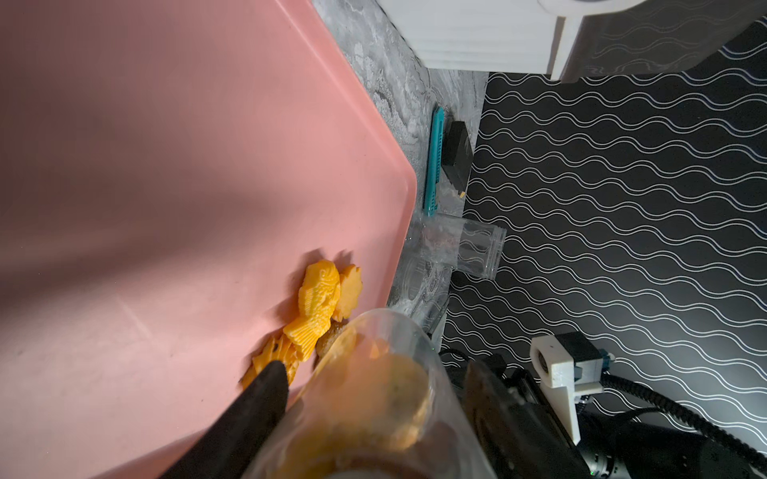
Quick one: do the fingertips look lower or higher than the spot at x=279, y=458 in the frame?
Higher

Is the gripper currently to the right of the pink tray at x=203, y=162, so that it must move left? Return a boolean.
True

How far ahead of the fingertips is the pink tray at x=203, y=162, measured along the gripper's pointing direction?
Approximately 4.9 cm

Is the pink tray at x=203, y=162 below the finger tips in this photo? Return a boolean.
False

